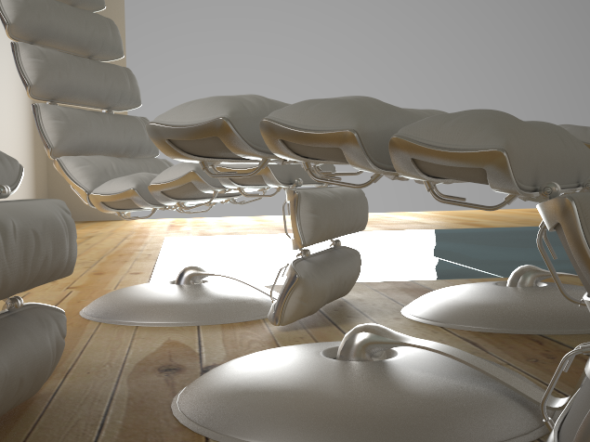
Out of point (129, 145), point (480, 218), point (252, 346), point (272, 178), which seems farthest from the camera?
point (480, 218)

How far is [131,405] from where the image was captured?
1186mm

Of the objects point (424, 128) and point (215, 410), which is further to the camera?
point (215, 410)

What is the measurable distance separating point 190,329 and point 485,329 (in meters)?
0.62

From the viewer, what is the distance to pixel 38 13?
6.51 ft

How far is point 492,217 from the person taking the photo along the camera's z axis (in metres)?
6.36

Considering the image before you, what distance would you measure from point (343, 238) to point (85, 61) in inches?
101

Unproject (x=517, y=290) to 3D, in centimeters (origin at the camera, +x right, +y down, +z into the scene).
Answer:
(49, 15, 188)

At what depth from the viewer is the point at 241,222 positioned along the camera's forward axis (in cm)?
649

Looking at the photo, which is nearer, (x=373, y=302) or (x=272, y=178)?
(x=272, y=178)

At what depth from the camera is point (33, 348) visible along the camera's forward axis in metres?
1.10

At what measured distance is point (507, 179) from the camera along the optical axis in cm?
85

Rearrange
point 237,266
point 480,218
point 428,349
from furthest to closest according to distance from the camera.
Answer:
point 480,218
point 237,266
point 428,349

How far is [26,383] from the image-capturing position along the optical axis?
107cm

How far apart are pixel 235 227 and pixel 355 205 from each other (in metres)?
3.74

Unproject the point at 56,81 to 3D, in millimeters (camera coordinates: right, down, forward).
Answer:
(-583, -342, 1969)

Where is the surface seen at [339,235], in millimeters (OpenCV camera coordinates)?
(105, 34, 1970)

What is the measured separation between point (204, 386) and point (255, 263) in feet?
6.75

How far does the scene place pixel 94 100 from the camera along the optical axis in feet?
7.18

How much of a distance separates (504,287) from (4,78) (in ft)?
15.1

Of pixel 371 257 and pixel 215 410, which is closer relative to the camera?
pixel 215 410

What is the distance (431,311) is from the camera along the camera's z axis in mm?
1858

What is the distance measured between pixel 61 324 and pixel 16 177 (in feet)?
0.77
